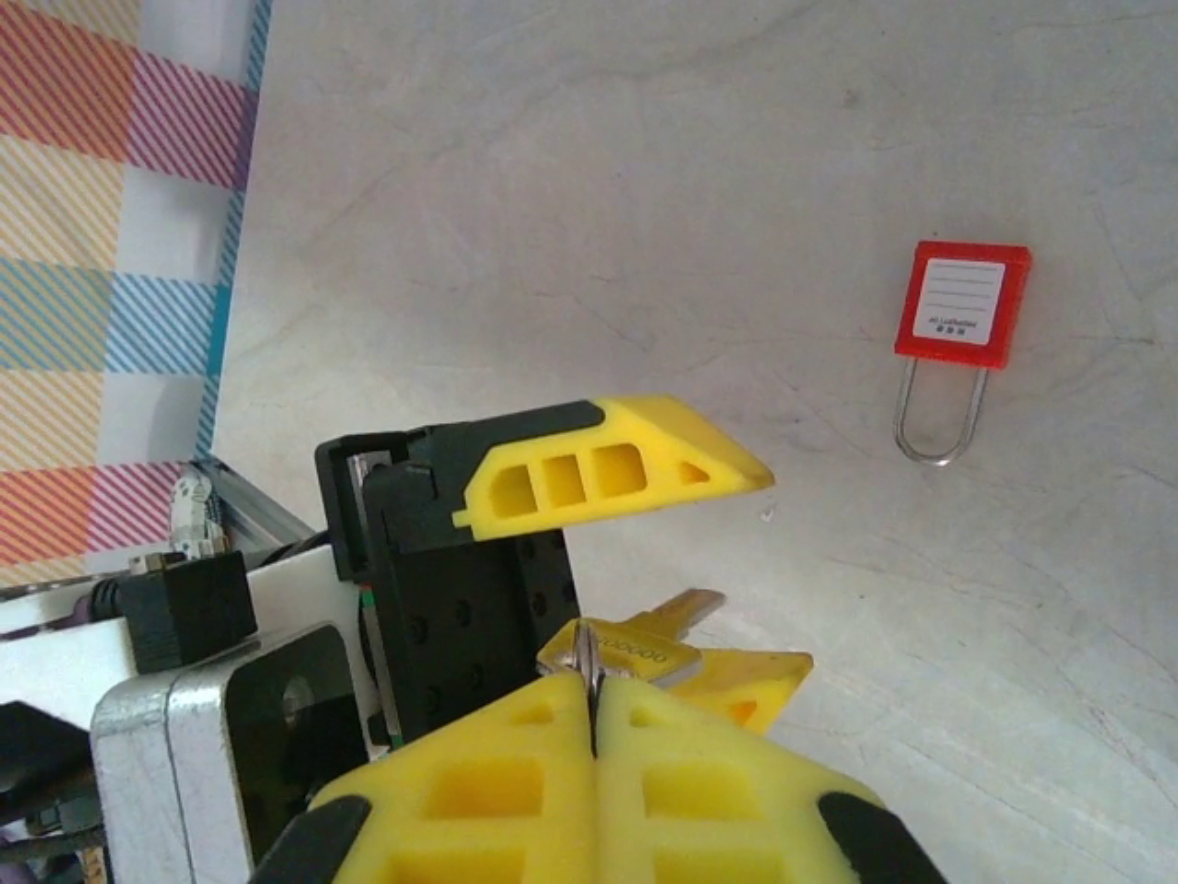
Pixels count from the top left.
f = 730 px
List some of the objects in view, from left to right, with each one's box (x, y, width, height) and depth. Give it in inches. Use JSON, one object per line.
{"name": "colorful checkered cloth", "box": [0, 0, 271, 586], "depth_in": 22.3}
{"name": "red padlock", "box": [893, 241, 140, 225], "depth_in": 10.7}

